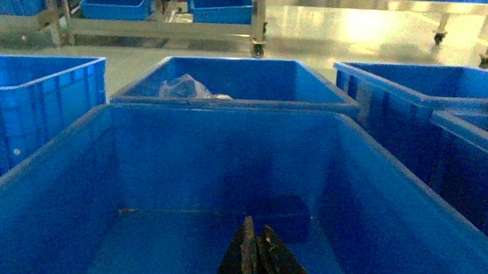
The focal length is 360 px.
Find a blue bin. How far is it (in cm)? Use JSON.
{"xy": [312, 90], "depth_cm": 70.7}
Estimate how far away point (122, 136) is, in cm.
47.1
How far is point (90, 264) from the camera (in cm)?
40.5
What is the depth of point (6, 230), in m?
0.247
